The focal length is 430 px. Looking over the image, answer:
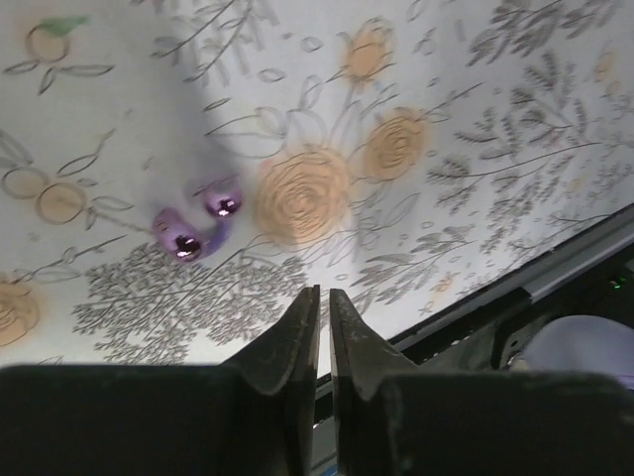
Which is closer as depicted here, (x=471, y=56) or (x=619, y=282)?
(x=471, y=56)

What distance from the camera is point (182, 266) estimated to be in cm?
15.0

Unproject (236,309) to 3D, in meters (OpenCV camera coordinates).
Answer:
(-0.033, 0.029, 0.173)

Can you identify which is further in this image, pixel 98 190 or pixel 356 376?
pixel 98 190

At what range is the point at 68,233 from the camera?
0.416 feet

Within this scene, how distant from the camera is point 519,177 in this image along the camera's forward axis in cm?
21.2

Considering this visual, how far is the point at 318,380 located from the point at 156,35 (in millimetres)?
178

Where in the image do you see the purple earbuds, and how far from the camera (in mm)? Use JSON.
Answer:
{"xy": [189, 230], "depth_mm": 144}

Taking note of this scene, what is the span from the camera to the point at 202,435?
33 mm

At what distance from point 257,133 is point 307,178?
0.087 feet

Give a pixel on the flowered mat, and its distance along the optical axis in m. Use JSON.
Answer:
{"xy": [501, 99], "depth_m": 0.179}

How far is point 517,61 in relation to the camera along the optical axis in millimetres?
172

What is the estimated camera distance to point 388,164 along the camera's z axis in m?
0.17

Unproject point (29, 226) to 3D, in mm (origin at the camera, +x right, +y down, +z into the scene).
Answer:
(-81, -3, 121)

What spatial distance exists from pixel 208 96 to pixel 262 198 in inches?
1.57

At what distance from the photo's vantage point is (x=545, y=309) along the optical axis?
29.6 centimetres

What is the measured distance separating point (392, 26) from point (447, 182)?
7.6cm

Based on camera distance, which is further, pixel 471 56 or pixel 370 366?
pixel 471 56

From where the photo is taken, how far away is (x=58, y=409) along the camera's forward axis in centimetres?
3.2
